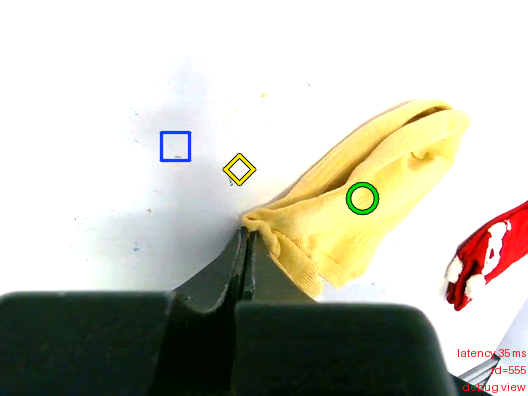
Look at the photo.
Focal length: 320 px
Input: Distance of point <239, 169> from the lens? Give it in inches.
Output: It's about 5.5 inches away.
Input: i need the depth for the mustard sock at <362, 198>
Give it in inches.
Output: 6.7 inches from the camera.
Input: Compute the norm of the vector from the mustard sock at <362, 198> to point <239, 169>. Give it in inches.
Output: Just about 2.8 inches.
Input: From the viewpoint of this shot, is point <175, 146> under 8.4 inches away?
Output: yes
